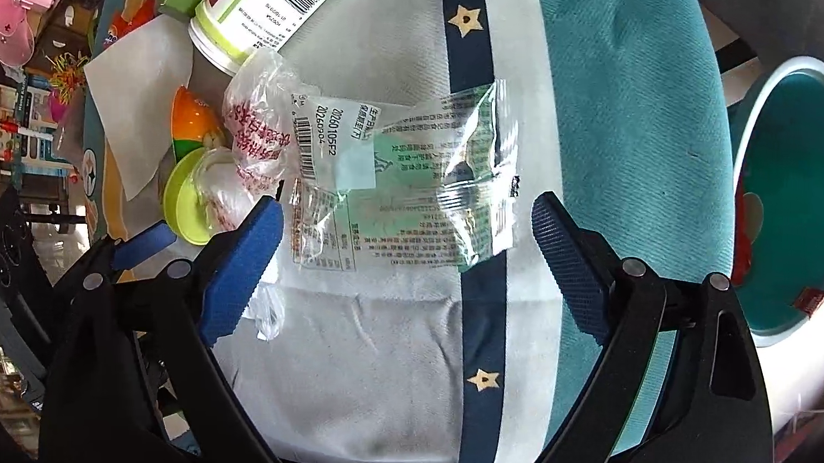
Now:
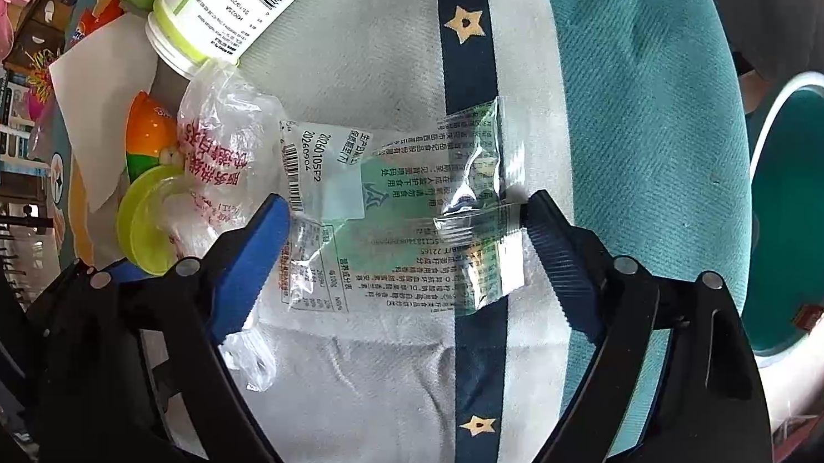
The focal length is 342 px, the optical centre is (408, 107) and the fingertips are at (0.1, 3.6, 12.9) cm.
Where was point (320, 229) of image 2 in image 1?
[333, 197]
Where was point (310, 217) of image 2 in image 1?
[323, 186]
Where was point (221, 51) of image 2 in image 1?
[262, 51]
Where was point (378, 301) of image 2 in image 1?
[383, 260]
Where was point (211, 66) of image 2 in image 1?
[257, 60]
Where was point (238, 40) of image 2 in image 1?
[276, 42]
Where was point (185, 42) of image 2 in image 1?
[228, 44]
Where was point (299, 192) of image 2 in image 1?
[312, 162]
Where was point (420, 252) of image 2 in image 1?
[422, 217]
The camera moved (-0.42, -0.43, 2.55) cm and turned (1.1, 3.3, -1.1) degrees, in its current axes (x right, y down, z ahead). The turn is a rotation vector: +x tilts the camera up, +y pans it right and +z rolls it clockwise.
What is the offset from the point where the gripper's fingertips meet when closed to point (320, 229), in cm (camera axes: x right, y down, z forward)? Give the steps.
In image 1: (333, 197)
Lens distortion: too large to triangulate
Estimated depth ≈ 11.4 cm
Right of the camera ≈ -3.1 cm
Down from the camera ≈ 4.3 cm
From the fingertips = (right, down, depth) - fingertips = (-3.1, 4.3, 11.4) - (0.1, 3.6, 12.9) = (-3.2, 0.7, -1.5) cm
Would closing now pinch that exact spot? maybe
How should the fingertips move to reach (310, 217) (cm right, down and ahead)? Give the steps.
In image 1: (323, 186)
Lens distortion: too large to triangulate
Estimated depth ≈ 11.4 cm
Right of the camera ≈ -3.5 cm
Down from the camera ≈ 3.9 cm
From the fingertips = (right, down, depth) - fingertips = (-3.5, 3.9, 11.4) - (0.1, 3.6, 12.9) = (-3.6, 0.3, -1.5) cm
Would closing now pinch that exact spot? maybe
